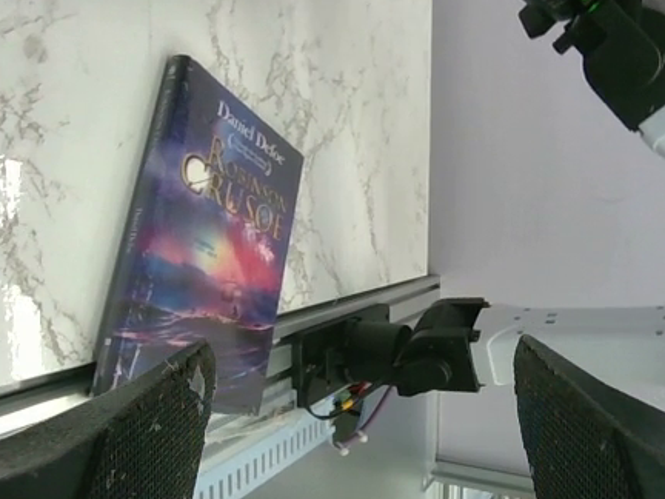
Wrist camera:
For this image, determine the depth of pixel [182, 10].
41 centimetres
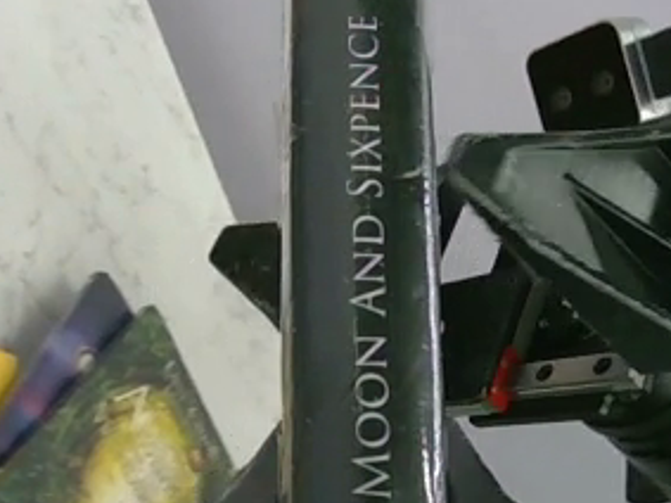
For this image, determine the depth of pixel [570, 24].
71 centimetres
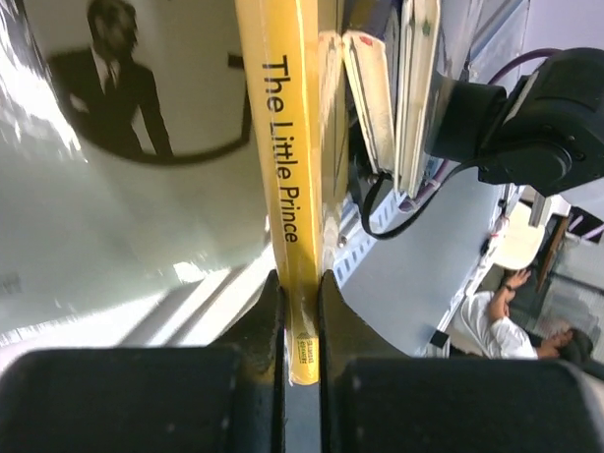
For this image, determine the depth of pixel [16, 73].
10 centimetres
